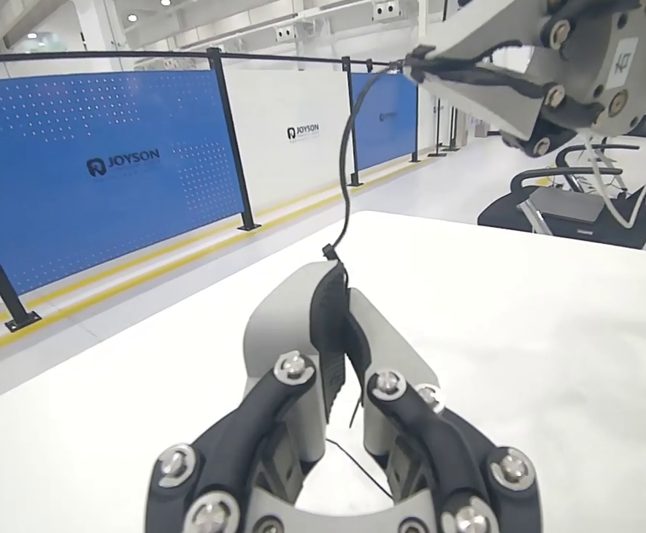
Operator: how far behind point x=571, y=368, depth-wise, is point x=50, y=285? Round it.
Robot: 1.5 m
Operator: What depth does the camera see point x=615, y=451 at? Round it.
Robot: 0.2 m
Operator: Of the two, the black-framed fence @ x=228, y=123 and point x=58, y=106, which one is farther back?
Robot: the black-framed fence @ x=228, y=123
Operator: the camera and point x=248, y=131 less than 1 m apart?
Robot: no
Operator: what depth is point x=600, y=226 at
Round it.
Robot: 0.8 m
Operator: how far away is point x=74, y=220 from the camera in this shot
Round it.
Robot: 1.9 m
